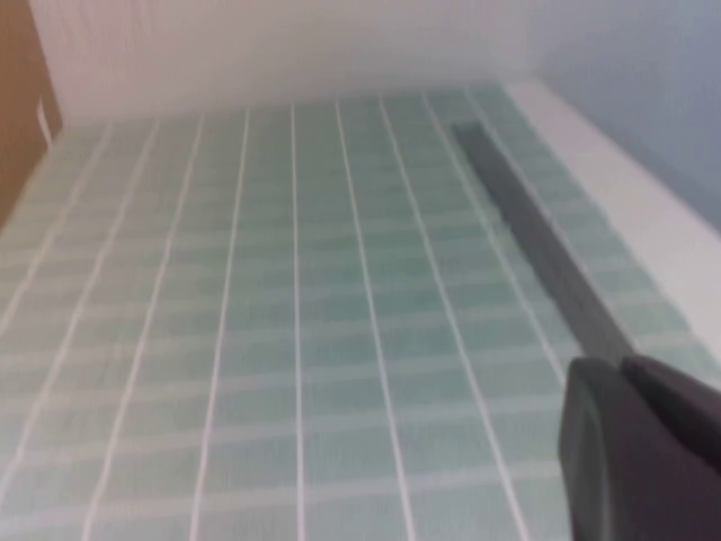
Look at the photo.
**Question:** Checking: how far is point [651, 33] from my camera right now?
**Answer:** Roughly 0.750m

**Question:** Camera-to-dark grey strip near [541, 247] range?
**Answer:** Roughly 0.483m

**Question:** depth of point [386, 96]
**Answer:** Roughly 0.763m

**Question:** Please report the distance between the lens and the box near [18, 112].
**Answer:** Roughly 0.608m

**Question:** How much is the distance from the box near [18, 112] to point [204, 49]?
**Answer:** Roughly 0.197m

